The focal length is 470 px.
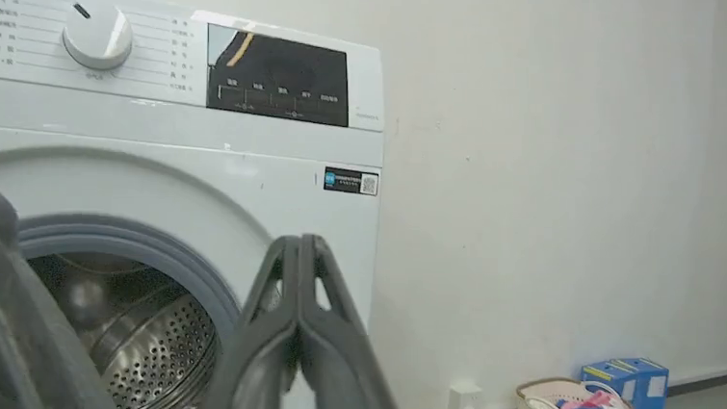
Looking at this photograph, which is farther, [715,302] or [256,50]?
[715,302]

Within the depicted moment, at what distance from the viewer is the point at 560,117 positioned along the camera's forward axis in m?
1.404

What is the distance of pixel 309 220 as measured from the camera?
1.580 feet

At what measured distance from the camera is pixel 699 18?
1.639 m

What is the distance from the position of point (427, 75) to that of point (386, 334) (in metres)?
0.660

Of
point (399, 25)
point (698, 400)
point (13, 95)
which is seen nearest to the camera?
point (13, 95)

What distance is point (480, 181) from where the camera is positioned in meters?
1.301

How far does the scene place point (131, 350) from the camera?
748 mm

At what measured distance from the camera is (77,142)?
1.243 feet

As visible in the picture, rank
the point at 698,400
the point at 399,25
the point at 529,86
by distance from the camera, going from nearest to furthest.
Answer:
the point at 399,25, the point at 529,86, the point at 698,400

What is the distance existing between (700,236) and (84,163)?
1981 millimetres

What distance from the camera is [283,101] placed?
1.584 feet

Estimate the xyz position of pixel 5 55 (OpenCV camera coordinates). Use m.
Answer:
(-0.298, -0.126, 0.358)

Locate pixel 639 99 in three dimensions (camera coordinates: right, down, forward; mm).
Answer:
(846, -322, 1543)

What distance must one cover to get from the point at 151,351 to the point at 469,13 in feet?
3.531

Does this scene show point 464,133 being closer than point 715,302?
Yes

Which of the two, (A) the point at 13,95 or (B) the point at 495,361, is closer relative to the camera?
(A) the point at 13,95

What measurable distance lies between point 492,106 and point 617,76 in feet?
1.562

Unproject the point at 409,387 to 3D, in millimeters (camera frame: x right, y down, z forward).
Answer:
(120, 492, 1255)

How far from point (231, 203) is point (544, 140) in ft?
3.748

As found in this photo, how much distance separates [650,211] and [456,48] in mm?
899

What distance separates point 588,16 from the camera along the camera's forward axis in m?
1.416

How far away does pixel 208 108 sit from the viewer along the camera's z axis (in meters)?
0.442
